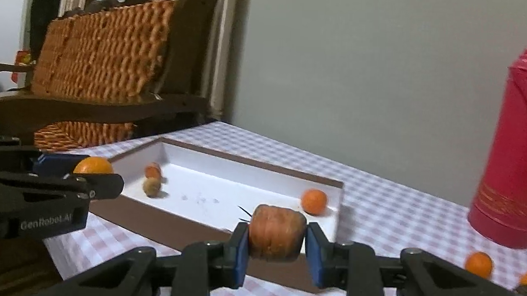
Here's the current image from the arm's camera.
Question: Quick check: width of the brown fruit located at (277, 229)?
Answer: 24 mm

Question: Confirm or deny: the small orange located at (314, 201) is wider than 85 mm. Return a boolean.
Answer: false

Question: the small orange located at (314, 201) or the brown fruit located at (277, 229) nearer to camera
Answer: the brown fruit

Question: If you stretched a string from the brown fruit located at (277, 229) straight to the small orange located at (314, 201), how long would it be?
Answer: 315 mm

